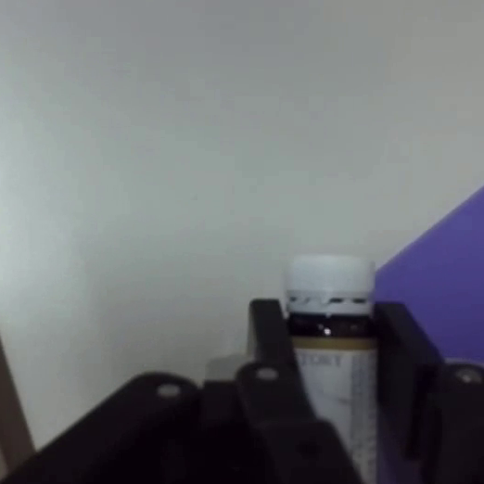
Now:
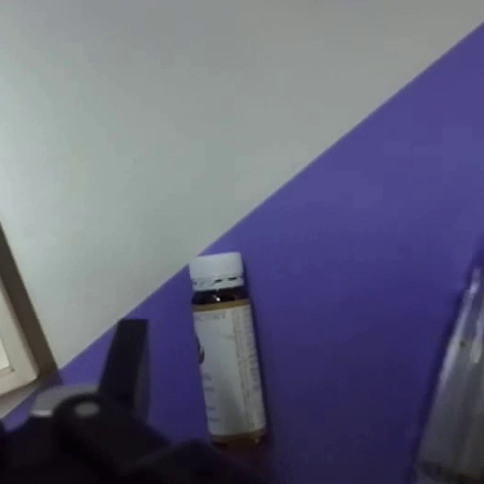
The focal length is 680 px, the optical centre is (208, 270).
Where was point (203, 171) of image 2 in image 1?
[292, 216]
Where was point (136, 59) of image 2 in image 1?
[200, 48]
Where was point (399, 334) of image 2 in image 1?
out of view
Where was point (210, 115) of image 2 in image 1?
[306, 135]
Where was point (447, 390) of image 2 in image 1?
out of view
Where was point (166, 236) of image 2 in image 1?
[233, 314]
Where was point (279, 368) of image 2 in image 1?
out of view
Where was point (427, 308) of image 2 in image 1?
out of view
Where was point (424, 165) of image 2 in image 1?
out of view
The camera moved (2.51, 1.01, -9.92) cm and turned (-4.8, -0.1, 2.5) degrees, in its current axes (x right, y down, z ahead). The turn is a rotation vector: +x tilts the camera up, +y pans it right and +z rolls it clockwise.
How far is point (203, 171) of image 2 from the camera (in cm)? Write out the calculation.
Same point in image 1: (292, 216)
Lens distortion: small
With the camera's turn undone = (292, 216) rotated by (4.8, 0.1, -2.5) degrees = (290, 154)
Parallax in x = 290 − 203 = 87 px
Pixels from centre = 290 − 208 = 82 px
Depth = (focal length × move right − pixels from centre × move ahead) ÷ parallax = (680 × 2.51 − 82 × (-9.92)) ÷ 87 = (1706.8 − (-813.44)) ÷ 87 = 2520.24 ÷ 87 = 29.0 cm
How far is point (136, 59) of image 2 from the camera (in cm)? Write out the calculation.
Same point in image 1: (200, 48)
Lens distortion: small
With the camera's turn undone = (200, 48) rotated by (4.8, 0.1, -2.5) degrees = (190, -16)
Parallax in y = -16 − 59 = -75 px
Pixels from centre = -16 − 270 = -286 px
Depth = (focal length × move down − pixels from centre × move ahead) ÷ parallax = (680 × 1.01 − (-286) × (-9.92)) ÷ (-75) = (686.8 − 2837.12) ÷ (-75) = -2150.32 ÷ (-75) = 28.7 cm
